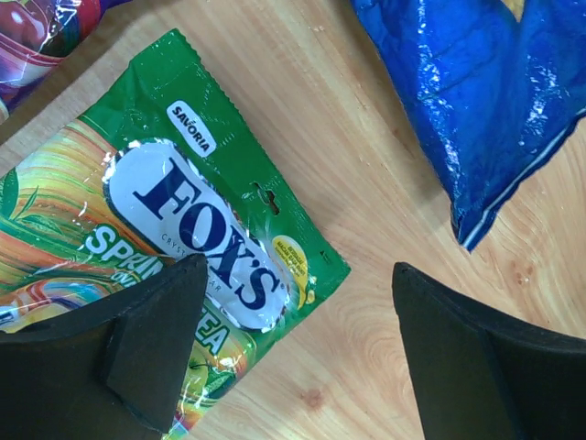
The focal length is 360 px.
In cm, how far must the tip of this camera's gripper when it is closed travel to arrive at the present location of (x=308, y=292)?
2.8

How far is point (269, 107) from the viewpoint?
163mm

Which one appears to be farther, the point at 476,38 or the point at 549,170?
the point at 549,170

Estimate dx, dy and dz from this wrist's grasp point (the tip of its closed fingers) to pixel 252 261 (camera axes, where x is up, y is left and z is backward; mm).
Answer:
(2, 19, -5)

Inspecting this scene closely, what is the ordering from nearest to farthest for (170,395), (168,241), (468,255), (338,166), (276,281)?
(170,395) → (168,241) → (276,281) → (338,166) → (468,255)

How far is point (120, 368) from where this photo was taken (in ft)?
0.266

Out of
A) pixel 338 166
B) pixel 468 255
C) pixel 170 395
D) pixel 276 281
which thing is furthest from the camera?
pixel 468 255

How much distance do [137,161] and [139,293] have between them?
4.9 cm

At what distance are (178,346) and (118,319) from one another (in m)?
0.041

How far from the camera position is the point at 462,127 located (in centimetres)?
15.5

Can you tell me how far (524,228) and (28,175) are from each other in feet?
0.898

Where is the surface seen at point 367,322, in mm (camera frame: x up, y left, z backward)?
(-58, -41, -210)

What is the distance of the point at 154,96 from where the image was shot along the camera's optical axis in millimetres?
126

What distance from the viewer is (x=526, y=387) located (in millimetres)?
61

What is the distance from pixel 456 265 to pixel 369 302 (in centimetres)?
6.5

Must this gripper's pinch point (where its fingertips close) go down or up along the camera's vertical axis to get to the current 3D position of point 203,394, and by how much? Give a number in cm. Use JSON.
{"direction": "down", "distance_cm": 5.2}

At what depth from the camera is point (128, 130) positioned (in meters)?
0.123

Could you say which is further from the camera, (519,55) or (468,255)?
(468,255)

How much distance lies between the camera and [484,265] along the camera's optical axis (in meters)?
0.235

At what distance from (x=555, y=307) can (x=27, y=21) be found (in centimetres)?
34.7

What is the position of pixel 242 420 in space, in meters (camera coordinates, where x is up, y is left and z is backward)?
(-0.107, 0.031, -0.193)

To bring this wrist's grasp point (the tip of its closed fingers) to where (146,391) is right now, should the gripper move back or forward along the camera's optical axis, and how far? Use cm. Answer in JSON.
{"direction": "back", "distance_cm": 5.4}

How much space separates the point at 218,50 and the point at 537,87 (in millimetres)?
163

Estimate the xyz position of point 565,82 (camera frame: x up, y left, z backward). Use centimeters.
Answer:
(7.7, -14.5, -19.2)

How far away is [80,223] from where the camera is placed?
0.395 feet

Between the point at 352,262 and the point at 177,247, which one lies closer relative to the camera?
the point at 177,247

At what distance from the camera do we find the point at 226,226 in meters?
0.145
